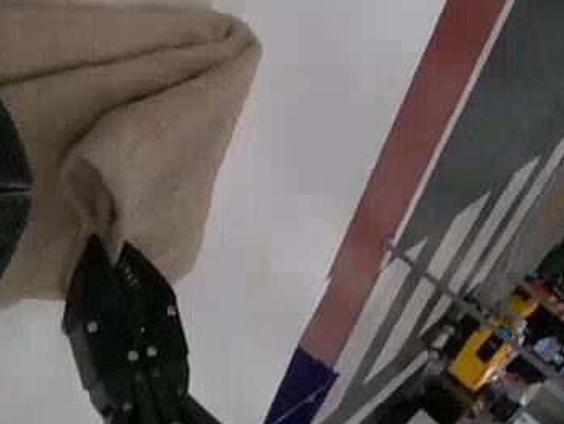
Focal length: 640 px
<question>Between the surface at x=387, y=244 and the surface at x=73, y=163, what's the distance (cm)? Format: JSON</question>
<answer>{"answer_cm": 359.2}</answer>
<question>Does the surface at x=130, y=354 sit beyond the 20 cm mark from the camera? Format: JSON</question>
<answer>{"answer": true}</answer>
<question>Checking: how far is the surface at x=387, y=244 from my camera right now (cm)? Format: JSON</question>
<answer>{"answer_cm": 382.0}</answer>
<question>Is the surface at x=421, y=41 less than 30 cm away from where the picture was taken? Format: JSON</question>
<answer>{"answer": false}</answer>
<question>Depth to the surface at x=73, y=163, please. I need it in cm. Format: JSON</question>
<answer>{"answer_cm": 30.7}</answer>
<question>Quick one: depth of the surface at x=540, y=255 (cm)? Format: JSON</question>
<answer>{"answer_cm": 938.1}</answer>
